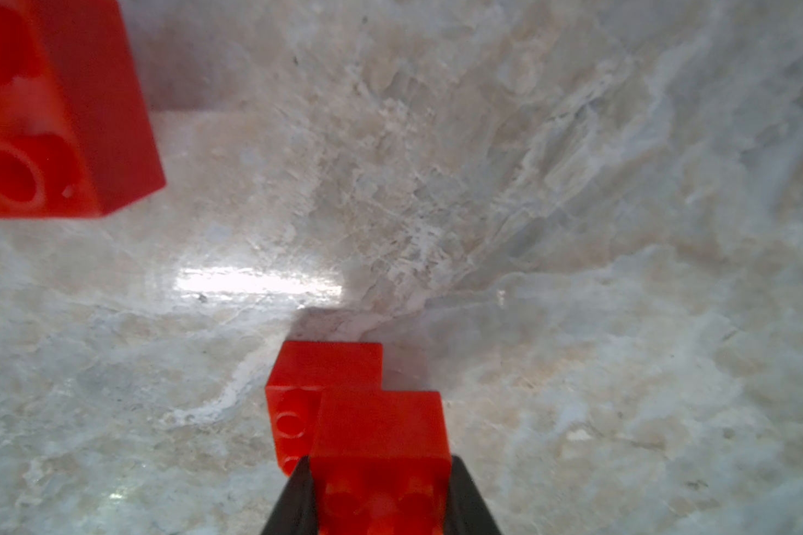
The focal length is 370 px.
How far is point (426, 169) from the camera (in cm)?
9.3
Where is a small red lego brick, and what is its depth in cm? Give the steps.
Pixel: (381, 460)
Edges: (312, 473), (449, 475)
Size in pixels = sqrt((449 - 312)^2 + (475 - 473)^2) = 137 px
True size: about 3.1 cm
Depth = focal length * true size / size in pixels = 370 * 3.1 / 137 = 8.4 cm
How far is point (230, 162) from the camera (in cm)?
9.4
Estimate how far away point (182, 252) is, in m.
0.106
